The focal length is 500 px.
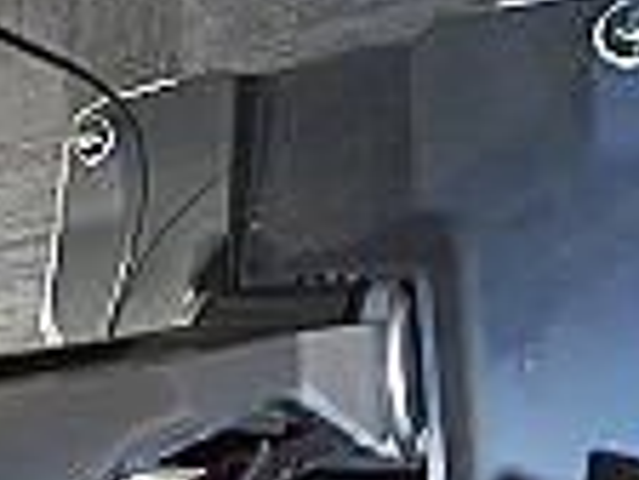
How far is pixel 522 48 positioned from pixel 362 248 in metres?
0.227

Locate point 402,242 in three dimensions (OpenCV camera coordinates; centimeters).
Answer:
(7.7, 0.3, 45.6)

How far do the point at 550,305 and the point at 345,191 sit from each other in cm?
21.9

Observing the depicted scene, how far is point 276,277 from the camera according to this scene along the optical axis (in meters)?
0.495

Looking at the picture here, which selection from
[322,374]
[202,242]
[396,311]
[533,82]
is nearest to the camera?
[322,374]

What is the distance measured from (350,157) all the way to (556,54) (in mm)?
208

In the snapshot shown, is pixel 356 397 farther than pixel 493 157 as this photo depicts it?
No

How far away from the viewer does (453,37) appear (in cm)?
45.2

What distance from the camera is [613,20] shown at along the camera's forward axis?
15.14 inches

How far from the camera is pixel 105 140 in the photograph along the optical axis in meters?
0.584

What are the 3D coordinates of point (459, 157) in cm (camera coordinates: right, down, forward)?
(12.2, -7.2, 42.6)

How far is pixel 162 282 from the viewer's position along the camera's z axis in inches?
20.45

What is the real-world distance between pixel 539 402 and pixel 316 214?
0.856 feet

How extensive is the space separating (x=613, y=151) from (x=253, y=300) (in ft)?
1.002

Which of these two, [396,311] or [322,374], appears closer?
[322,374]

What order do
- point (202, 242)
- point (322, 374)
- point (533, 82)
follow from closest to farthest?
point (322, 374), point (533, 82), point (202, 242)

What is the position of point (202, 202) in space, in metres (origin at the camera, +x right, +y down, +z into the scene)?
(-0.120, -0.038, 0.523)

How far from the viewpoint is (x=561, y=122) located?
39.7 centimetres

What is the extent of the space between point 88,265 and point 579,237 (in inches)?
19.46

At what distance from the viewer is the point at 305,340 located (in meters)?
0.254

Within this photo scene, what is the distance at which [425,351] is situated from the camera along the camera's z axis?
1.195ft

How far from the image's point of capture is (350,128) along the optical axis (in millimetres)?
518

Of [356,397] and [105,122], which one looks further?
[105,122]
